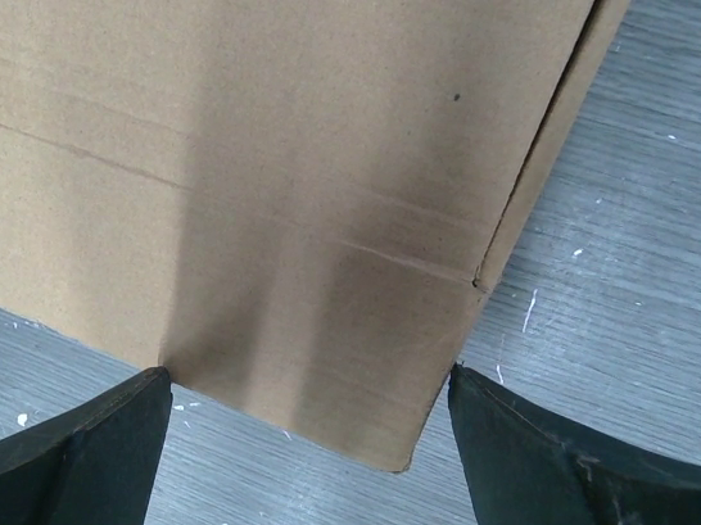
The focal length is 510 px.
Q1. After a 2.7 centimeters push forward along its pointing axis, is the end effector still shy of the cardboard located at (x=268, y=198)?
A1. no

